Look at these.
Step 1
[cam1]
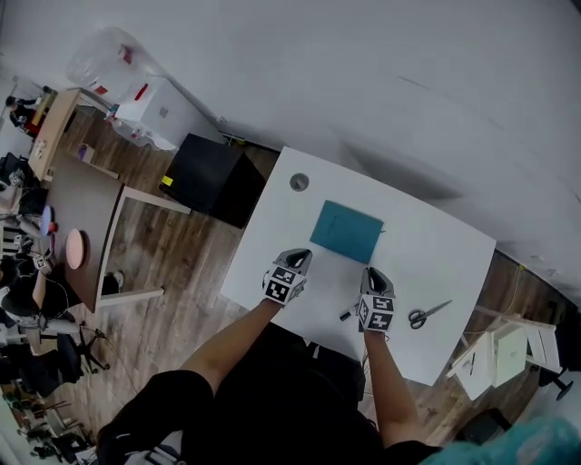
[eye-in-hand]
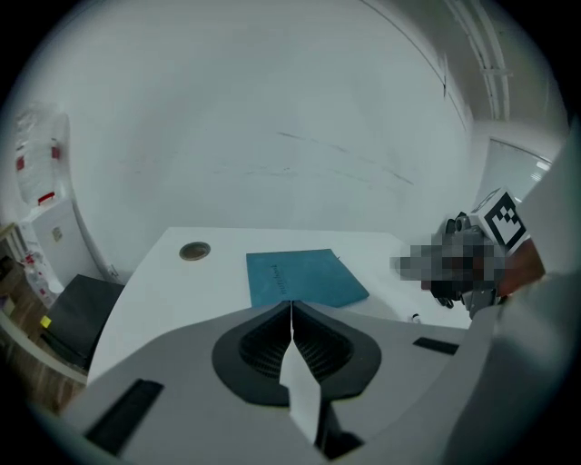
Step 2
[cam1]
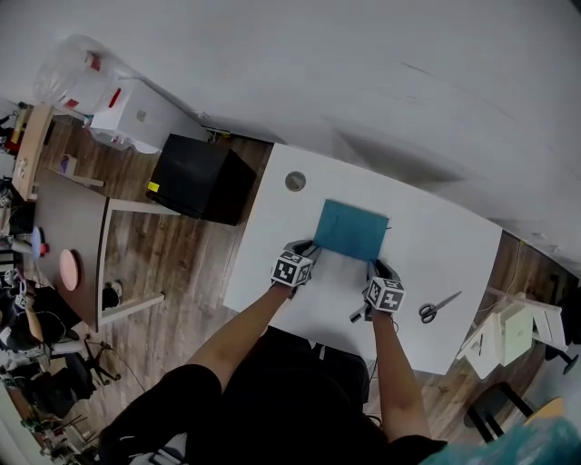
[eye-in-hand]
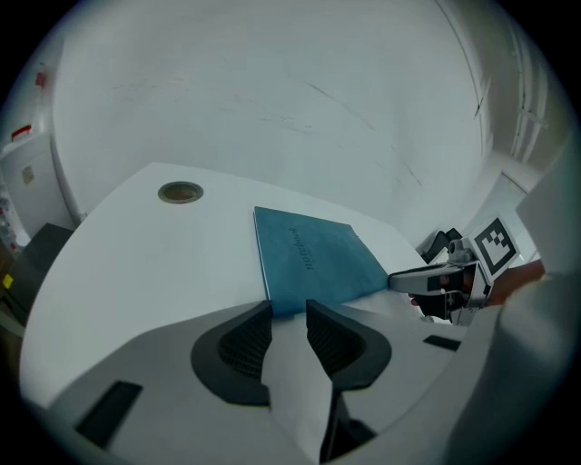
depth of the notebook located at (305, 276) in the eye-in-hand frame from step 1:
25.2 centimetres.
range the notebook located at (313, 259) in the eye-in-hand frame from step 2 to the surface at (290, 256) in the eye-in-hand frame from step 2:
2.7 centimetres.
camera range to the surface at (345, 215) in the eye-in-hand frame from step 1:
72.8 centimetres.
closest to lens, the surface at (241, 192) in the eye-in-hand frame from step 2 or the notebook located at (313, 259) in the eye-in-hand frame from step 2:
The notebook located at (313, 259) in the eye-in-hand frame from step 2.
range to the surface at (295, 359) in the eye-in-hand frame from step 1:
13.0 centimetres.
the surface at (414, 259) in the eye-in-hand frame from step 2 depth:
38.9 centimetres.
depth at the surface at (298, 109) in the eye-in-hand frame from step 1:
42.8 centimetres.
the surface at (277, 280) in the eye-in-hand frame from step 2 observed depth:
12.5 centimetres.
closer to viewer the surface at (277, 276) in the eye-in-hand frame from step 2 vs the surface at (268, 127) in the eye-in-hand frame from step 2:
The surface at (277, 276) in the eye-in-hand frame from step 2.
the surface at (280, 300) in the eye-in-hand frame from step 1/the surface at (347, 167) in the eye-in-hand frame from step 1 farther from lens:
The surface at (347, 167) in the eye-in-hand frame from step 1.
